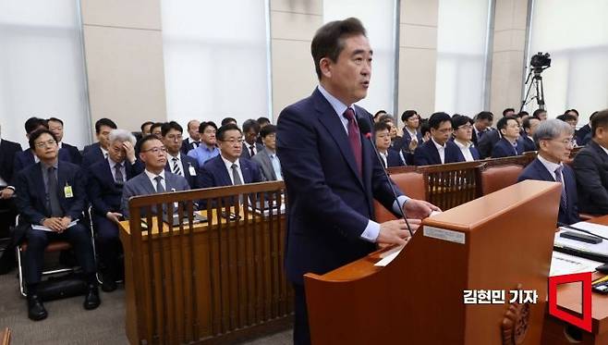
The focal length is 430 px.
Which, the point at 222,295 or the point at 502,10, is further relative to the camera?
the point at 502,10

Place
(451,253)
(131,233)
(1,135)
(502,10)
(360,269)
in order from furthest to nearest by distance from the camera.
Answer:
(502,10), (1,135), (131,233), (360,269), (451,253)

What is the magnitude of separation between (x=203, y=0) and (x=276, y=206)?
4.35 meters

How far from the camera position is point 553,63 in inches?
334

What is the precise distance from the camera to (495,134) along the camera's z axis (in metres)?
5.88

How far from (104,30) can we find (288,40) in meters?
2.50

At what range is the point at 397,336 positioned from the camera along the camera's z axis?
0.85 m

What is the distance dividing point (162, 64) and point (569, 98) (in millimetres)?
7448

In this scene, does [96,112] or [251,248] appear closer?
[251,248]

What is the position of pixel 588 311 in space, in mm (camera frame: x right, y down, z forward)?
(738, 360, 1110)

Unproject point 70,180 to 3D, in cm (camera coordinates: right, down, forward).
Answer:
(-172, 6, 316)

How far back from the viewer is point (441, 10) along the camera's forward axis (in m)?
8.01

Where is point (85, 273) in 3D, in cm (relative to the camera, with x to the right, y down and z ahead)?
(-152, 70, 298)

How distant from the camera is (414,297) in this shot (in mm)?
802

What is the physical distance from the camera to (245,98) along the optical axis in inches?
245

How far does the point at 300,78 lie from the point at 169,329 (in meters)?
4.89

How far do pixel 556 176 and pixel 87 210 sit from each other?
3163mm

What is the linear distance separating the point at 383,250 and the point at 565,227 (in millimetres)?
1130

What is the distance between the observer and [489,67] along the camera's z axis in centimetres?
880

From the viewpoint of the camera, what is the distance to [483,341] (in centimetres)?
79

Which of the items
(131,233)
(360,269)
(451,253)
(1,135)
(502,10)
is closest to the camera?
(451,253)

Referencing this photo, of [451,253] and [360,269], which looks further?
[360,269]

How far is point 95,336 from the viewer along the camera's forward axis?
251 cm
